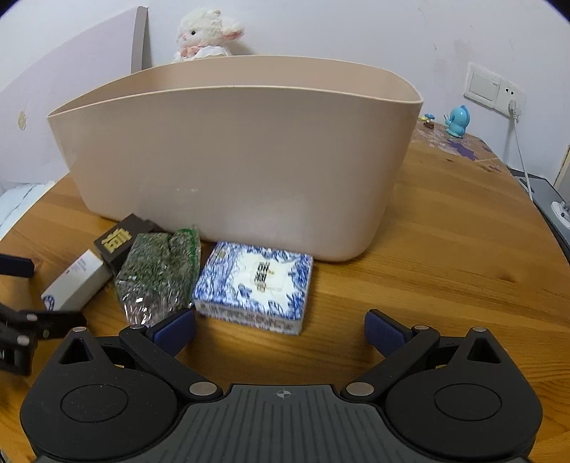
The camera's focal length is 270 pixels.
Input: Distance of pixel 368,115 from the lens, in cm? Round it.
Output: Seen from the camera, pixel 368,115 lies at a depth of 10 cm.
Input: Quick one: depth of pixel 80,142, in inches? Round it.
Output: The range from the camera to pixel 80,142 is 5 in.
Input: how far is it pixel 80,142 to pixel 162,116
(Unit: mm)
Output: The 3D distance between pixel 80,142 and pixel 162,116 comes to 89 mm.
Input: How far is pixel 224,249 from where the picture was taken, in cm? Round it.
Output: Pixel 224,249 has a depth from the camera of 17 cm.
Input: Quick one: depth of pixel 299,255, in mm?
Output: The distance between the lens and pixel 299,255 is 163 mm.
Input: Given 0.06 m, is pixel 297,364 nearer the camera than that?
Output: no
